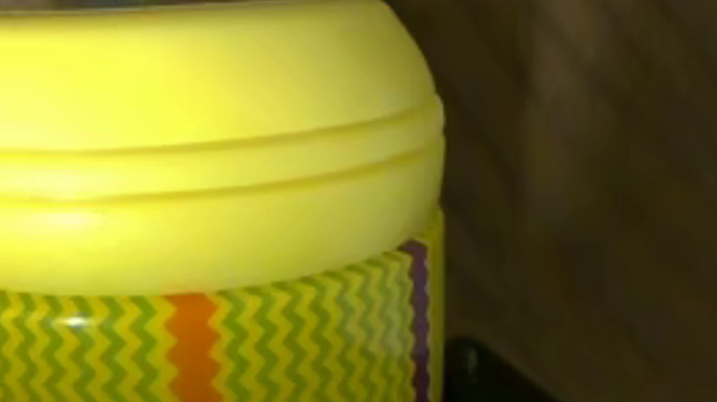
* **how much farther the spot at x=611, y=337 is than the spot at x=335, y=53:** 2.9 inches
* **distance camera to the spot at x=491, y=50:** 5.1 inches
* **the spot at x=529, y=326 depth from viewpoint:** 5.6 inches
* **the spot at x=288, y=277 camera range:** 2.8 inches
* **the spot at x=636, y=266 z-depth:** 5.7 inches
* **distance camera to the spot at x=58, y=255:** 2.5 inches
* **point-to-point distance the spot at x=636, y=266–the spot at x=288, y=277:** 3.4 inches
